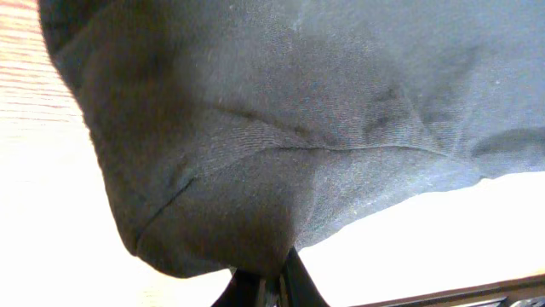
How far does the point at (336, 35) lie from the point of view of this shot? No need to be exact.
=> 14 centimetres
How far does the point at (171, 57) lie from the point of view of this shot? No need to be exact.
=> 13 centimetres
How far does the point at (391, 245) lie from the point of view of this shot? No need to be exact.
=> 26 centimetres
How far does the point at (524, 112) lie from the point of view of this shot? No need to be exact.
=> 20 centimetres
